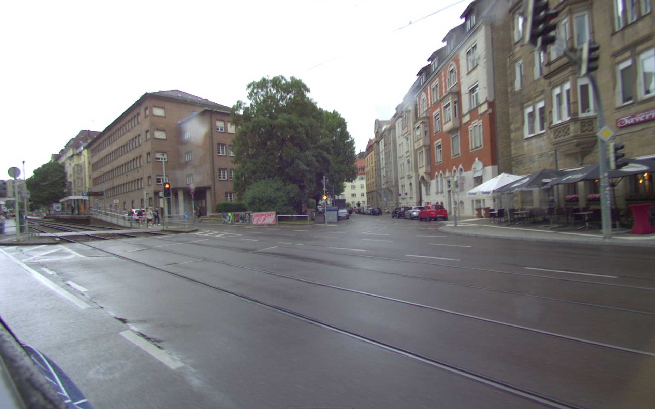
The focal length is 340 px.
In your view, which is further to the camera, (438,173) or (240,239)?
(438,173)

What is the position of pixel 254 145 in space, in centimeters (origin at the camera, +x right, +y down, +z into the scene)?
(-710, -590, 3547)

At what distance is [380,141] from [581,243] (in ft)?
211

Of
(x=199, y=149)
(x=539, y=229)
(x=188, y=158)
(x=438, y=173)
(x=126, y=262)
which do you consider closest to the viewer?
(x=126, y=262)

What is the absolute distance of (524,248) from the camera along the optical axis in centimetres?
978

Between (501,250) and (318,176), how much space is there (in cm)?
2855

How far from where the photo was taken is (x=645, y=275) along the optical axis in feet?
20.8

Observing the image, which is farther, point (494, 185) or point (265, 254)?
point (494, 185)

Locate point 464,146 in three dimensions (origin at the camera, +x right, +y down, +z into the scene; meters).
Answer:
(13.76, -5.32, 32.97)

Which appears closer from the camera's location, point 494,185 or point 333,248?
point 333,248

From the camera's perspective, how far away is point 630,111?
15533 mm

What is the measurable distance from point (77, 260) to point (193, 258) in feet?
11.8

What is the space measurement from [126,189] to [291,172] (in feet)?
136

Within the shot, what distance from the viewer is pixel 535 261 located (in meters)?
7.67

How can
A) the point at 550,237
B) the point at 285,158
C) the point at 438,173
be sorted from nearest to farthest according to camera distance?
the point at 550,237
the point at 285,158
the point at 438,173

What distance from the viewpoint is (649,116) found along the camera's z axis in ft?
48.0

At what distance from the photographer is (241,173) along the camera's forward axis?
33.5m

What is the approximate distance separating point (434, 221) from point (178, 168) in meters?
39.8

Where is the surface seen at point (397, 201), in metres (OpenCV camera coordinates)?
(13.85, -0.37, 63.01)

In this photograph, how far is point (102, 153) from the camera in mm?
71251

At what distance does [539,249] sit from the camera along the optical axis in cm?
958

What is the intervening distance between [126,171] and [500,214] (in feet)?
196

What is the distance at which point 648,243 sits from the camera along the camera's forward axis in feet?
32.9
